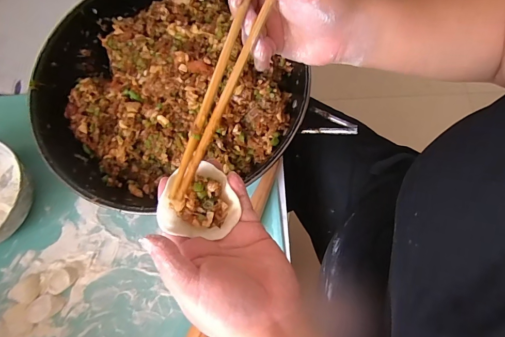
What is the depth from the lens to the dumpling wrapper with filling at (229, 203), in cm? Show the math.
Edge pixels: (156, 208), (241, 208)
Physical size across the line of sight ≈ 6.7 cm
Apparent size = 241 − 156 = 85 px
Focal length ≈ 320 px
Depth = focal length × physical size ÷ apparent size = 320 × 6.7 ÷ 85 = 25.2 cm
